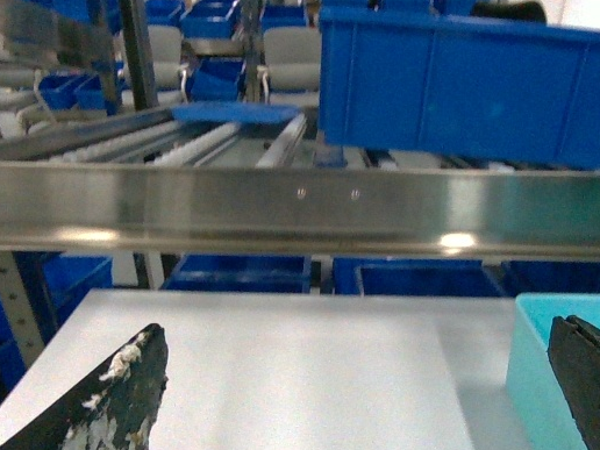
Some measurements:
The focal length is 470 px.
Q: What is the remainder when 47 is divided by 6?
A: The remainder is 5.
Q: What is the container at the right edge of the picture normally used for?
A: It is normally used for holding and carrying items.
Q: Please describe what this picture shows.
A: The picture shows a pale, flat surface in front of a metal rack with sloping rails and blue bins, with a turquoise container at the right and dark gripper fingers at the lower edges.
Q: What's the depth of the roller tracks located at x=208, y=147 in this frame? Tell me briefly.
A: About 89.9 centimetres.
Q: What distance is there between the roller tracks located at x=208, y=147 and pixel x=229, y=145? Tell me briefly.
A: roughly 15.4 centimetres
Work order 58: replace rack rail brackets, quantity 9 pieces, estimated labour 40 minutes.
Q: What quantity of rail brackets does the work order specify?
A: The work order specifies 9 pieces.
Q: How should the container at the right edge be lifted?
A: Grip its rim securely and keep it level.
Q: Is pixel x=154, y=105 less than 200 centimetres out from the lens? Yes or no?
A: yes
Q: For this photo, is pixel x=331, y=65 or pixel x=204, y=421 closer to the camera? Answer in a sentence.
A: The closer one is pixel x=204, y=421.
